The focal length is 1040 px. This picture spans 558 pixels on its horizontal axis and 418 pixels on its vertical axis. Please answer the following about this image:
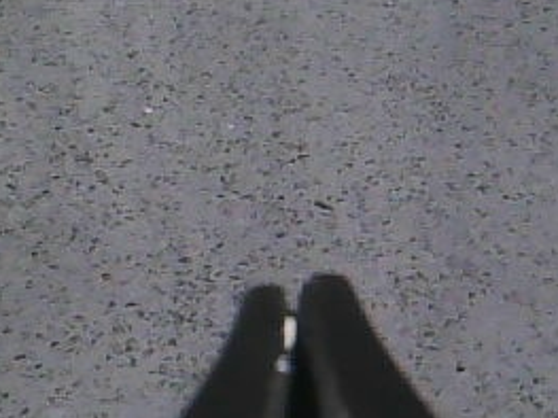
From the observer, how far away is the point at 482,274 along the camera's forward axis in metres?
0.333

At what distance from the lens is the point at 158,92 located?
0.398 meters

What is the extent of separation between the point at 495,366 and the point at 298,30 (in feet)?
0.577

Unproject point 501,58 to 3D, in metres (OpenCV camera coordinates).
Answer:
(0.089, -0.060, 0.414)

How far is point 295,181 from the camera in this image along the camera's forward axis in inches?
14.33

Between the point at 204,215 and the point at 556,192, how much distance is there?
12.1 cm

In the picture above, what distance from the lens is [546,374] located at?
0.308 metres

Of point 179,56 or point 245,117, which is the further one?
point 179,56

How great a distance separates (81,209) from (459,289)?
0.417ft

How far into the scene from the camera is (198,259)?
33.8cm

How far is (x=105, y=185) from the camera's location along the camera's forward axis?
0.363 metres

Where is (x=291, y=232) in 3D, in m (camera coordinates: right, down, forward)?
(0.004, 0.008, 0.347)

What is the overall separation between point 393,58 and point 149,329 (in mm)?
159

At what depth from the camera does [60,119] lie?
387 mm

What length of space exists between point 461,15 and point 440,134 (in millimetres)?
79

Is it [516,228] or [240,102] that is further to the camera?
[240,102]

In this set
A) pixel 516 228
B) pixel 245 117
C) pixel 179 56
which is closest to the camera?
pixel 516 228

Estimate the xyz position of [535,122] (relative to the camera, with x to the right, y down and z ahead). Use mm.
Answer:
(95, -32, 386)

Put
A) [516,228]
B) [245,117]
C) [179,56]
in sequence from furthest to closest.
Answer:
1. [179,56]
2. [245,117]
3. [516,228]

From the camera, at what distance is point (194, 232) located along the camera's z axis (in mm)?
347

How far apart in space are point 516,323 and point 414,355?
0.034m

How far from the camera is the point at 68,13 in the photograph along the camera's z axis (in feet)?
1.431
